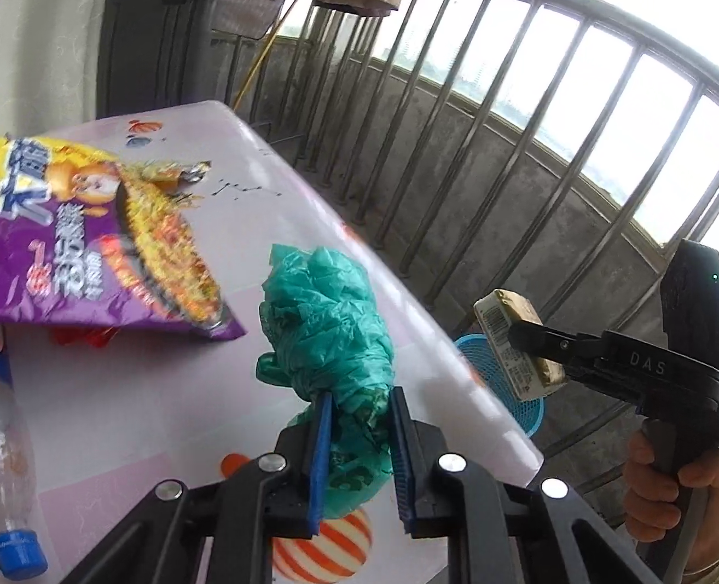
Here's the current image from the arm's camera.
**what depth is the surface at (x=449, y=189) at
Measure in millimetres.**
Looks like 898 millimeters.

**Measure how far the surface at (x=268, y=414) and the surface at (x=163, y=462) are from each other. Measure in millimetres.**
They're about 74 millimeters apart.

**how much further back is the surface at (x=464, y=370) compared to the surface at (x=268, y=414)
Measure in millimetres.**
by 75 millimeters

**What's the depth of the surface at (x=318, y=343) in this frame in millimetres?**
113 millimeters from the camera.

**Depth to the surface at (x=519, y=128), please. Measure in millimetres.**
I'd say 709 millimeters.

**Could you estimate how far the surface at (x=305, y=246) is from the camera in millimetres?**
Estimated at 319 millimeters.

**Camera distance of the surface at (x=163, y=462) in millimetres?**
148 millimeters from the camera.

**I'm wondering how far the surface at (x=305, y=246) is from the surface at (x=318, y=343). Measure in millimetres.**
Somewhere around 218 millimeters.

